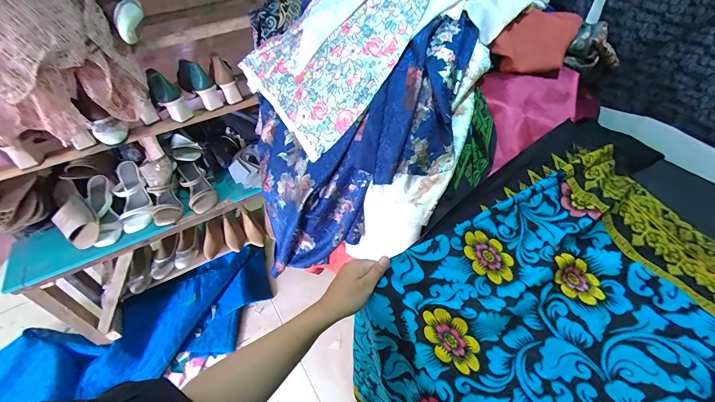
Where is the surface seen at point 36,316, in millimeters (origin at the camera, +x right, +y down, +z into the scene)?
(-1577, 568, 1567)

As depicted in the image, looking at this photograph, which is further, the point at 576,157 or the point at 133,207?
the point at 133,207

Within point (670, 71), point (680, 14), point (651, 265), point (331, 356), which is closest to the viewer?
point (651, 265)

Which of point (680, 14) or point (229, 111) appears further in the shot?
point (229, 111)

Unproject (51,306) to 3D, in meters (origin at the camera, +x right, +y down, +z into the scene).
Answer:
(-0.976, 0.337, 1.017)

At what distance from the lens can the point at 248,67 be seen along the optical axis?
0.90 metres

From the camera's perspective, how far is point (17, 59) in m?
0.62

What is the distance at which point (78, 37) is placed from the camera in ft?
2.22

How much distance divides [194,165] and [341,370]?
0.96m

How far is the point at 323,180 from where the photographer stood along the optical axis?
704 mm

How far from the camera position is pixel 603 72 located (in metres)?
0.81

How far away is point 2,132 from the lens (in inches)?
29.31

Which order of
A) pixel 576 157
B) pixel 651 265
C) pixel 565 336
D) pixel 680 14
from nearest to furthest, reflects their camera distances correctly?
1. pixel 565 336
2. pixel 651 265
3. pixel 576 157
4. pixel 680 14

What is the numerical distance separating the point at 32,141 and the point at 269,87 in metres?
0.68

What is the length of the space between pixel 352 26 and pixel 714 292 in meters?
0.80

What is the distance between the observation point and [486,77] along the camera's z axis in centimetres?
70.0

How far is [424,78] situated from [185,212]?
830 millimetres

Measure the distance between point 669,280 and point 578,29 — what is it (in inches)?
22.89

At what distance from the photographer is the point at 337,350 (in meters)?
1.30

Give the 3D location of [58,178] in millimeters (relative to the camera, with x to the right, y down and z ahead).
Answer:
(-941, -70, 1006)

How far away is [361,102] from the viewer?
664mm

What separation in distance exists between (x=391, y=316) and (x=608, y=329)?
31.0 centimetres

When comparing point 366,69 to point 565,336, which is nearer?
point 565,336
